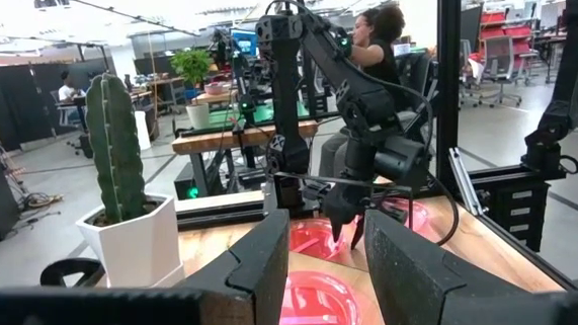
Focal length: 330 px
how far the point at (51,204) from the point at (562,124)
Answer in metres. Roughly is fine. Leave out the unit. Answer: 4.19
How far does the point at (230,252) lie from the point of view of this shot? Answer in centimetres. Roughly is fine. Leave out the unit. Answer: 7
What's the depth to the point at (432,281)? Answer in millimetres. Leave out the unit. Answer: 61
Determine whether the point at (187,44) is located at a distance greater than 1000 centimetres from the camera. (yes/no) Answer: no
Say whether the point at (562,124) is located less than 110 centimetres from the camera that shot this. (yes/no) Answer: yes
